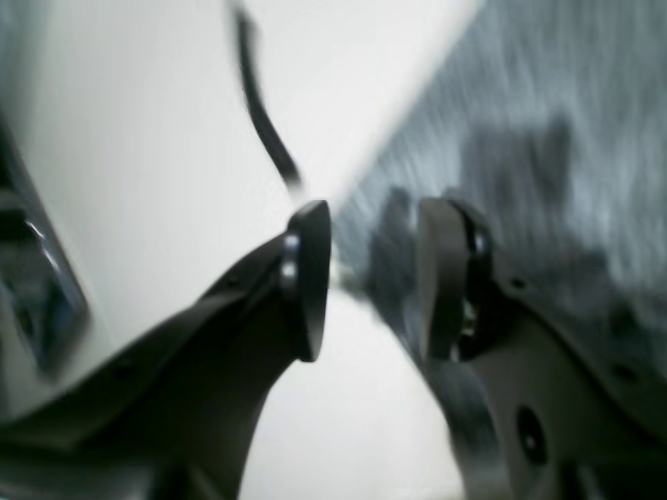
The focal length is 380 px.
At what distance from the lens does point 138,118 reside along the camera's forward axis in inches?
14.08

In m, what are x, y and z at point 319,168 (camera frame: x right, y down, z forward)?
(-0.007, -0.049, 0.230)

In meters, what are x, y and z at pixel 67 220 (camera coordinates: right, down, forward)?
(-0.326, -0.037, 0.515)

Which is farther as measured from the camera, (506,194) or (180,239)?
(180,239)

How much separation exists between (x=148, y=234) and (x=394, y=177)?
0.932 ft

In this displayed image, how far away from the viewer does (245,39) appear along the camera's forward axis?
25.0 centimetres

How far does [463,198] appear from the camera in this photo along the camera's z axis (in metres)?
0.173

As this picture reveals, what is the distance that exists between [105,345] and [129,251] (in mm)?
166

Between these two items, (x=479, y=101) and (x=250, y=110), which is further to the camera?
(x=250, y=110)

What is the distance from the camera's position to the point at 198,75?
29.0 centimetres

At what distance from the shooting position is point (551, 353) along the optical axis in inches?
2.49

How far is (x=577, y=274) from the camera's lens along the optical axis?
0.478ft

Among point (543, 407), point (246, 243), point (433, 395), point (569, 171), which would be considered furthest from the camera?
point (246, 243)

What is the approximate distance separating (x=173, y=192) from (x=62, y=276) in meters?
0.286

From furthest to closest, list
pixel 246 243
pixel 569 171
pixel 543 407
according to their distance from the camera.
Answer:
1. pixel 246 243
2. pixel 569 171
3. pixel 543 407

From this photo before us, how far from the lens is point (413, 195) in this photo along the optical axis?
19.1cm

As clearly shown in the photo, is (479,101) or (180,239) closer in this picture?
(479,101)

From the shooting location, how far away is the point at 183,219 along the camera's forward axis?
0.343 metres

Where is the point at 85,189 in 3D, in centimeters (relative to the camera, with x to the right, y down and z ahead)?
(-27.5, -6.8, 46.4)

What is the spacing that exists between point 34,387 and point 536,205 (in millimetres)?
873

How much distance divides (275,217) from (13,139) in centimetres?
52.9

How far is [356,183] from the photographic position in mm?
213

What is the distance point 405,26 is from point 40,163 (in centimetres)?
54.2
